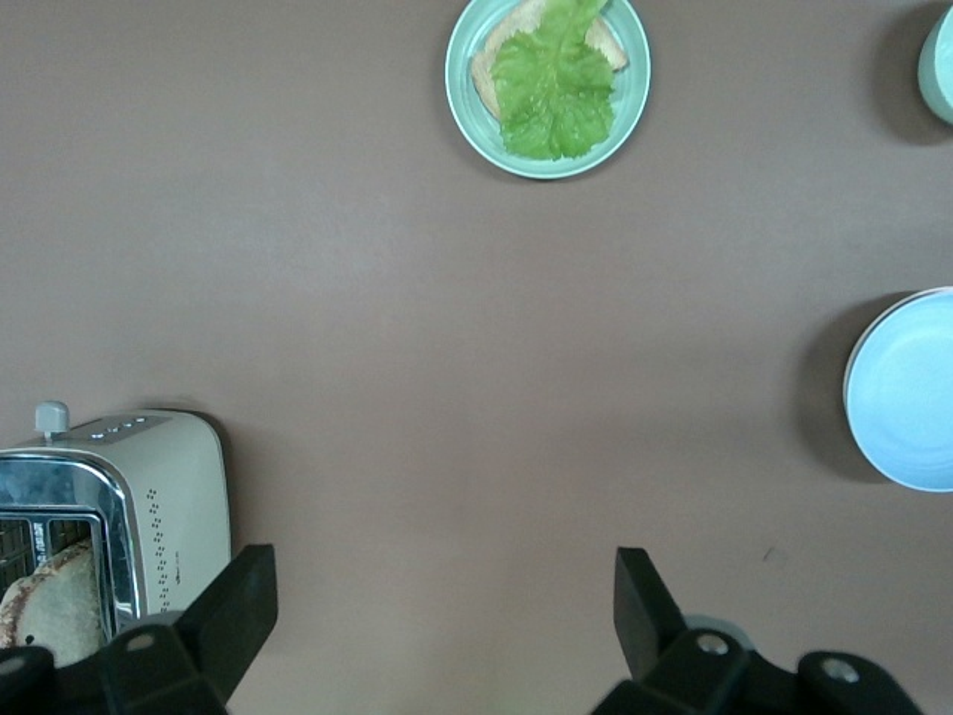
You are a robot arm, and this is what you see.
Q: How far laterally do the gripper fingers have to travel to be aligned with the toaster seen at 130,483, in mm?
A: 282 mm to the left
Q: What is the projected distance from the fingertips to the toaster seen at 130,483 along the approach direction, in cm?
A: approximately 30.7 cm
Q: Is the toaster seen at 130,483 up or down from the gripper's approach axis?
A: down
